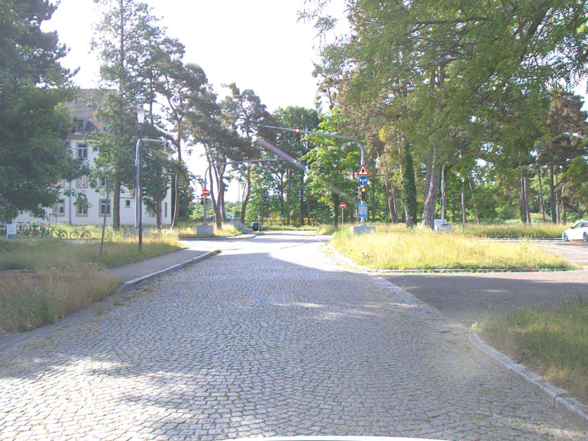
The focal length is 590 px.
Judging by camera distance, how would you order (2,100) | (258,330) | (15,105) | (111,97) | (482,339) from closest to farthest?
1. (482,339)
2. (258,330)
3. (15,105)
4. (2,100)
5. (111,97)

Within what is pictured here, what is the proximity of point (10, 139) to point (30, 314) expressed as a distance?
4333mm

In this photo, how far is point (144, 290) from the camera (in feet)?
45.0

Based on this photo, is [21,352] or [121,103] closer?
[21,352]

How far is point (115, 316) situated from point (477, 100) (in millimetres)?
6693

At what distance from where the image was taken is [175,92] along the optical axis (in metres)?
56.6

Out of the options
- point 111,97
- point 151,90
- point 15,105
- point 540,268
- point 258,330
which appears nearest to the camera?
point 258,330

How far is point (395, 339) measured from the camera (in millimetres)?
7824

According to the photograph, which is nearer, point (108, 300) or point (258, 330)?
point (258, 330)

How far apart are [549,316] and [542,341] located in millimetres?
1673

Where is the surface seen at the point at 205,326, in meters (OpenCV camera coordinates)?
(-1.30, 1.48, 8.79)

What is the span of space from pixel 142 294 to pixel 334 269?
7250mm

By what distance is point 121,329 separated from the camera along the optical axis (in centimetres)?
874

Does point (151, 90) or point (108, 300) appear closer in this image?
point (108, 300)

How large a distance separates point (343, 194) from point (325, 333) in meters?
64.2

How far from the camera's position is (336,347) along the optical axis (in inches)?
282

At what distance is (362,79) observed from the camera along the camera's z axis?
32.0 ft

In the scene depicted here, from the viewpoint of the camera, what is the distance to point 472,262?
61.4 feet

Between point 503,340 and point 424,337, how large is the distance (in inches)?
44.4

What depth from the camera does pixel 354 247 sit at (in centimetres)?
2476

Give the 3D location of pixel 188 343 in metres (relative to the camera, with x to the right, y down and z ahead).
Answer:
(-1.32, 1.47, 7.52)

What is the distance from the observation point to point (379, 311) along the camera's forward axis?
10.2 metres

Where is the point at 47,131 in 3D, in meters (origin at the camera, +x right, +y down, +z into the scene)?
(-5.15, -1.78, 12.58)
